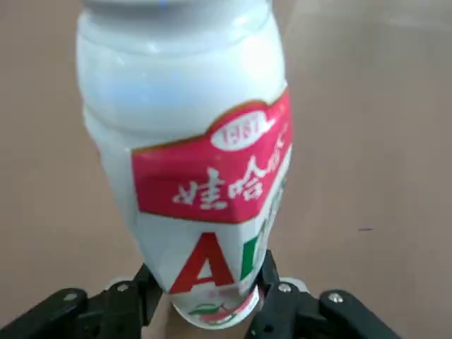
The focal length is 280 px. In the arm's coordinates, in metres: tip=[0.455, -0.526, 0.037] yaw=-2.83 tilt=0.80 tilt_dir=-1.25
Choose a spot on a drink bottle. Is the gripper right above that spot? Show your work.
Drink bottle: at (205, 162)
Going straight down, the gripper lands at: (216, 283)
Error right in the picture ~ 0.007 m (as if seen from straight overhead; perspective puts the point's pixel left of the landing spot)
Error up in the picture ~ -0.019 m (as if seen from straight overhead; perspective puts the point's pixel above the landing spot)
Picture right, in the arm's axes = (cos(yaw), sin(yaw)) = (cos(-2.83), sin(-2.83)) = (-0.952, -0.307)
Picture up, in the arm's axes = (-sin(yaw), cos(yaw)) = (0.307, -0.952)
Move = error right * picture right + error up * picture up = 0.007 * (-0.952, -0.307) + (-0.019) * (0.307, -0.952) = (-0.012, 0.016) m
New position = tip + move = (0.455, -0.526) + (-0.012, 0.016) = (0.443, -0.510) m
Distance to move = sqrt((-0.012)**2 + 0.016**2) = 0.02000 m
Lined up (within 0.02 m)? 0.02000 >= 0.02, so no
